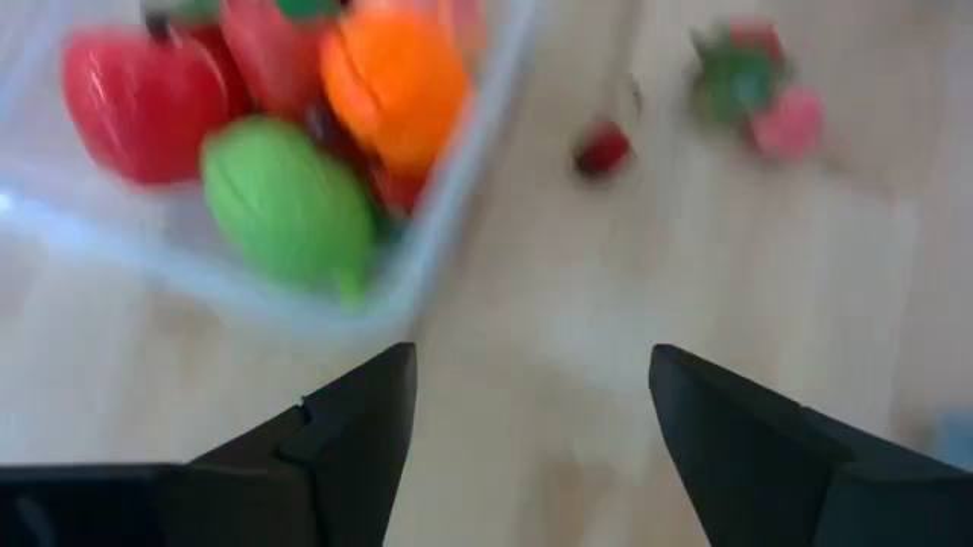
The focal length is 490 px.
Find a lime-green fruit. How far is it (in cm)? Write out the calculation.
Position in the image: (291, 205)
Edge pixels: (248, 266), (335, 159)
Apparent size = sqrt((335 - 248)^2 + (266 - 159)^2) = 138 px
Actual size ≈ 4.7 cm
Depth = focal length * actual size / apparent size = 490 * 4.7 / 138 = 16.7 cm
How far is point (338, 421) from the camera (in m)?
0.068
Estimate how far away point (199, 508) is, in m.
0.039
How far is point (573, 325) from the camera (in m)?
0.204
